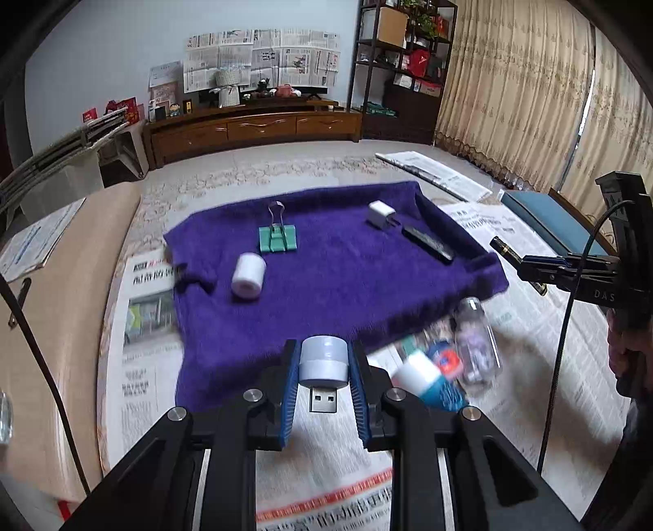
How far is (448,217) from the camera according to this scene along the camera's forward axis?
0.314 m

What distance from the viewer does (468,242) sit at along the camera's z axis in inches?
11.33

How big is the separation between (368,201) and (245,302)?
9.32 inches

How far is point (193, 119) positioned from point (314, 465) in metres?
2.129

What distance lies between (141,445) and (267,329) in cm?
16.5

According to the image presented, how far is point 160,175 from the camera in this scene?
140.8cm

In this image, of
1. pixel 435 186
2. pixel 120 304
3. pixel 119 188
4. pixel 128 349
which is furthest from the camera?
pixel 435 186

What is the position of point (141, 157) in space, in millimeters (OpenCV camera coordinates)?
(-1357, -945, 1332)

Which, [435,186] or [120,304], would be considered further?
[435,186]

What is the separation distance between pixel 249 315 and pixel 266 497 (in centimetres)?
15.5

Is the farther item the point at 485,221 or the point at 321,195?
the point at 485,221

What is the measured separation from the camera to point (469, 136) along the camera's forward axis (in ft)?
6.464

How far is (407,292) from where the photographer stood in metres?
0.252

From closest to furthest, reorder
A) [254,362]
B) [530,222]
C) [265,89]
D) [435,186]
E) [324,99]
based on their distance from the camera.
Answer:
[254,362]
[435,186]
[530,222]
[265,89]
[324,99]

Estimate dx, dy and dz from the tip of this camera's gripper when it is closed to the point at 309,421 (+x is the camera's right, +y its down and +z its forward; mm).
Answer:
(-9, 66, 34)

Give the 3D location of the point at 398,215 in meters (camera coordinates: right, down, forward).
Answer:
(0.114, -0.103, 0.356)

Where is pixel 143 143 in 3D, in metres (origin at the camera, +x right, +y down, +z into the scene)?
(-1.358, -1.066, 1.321)

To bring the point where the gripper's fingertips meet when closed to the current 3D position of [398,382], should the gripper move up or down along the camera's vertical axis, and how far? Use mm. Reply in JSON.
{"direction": "down", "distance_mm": 36}

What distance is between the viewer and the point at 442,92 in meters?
1.925

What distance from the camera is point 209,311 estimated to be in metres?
0.191

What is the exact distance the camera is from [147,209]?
0.347 meters

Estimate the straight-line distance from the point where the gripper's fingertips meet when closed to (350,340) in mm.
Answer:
55

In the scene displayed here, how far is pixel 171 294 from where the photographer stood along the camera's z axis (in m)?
0.230

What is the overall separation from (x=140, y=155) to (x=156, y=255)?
1.809 metres

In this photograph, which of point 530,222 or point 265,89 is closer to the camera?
point 530,222

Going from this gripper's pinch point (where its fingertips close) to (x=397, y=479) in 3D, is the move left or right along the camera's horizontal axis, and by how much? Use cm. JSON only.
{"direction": "right", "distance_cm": 1.8}

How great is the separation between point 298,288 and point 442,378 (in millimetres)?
154
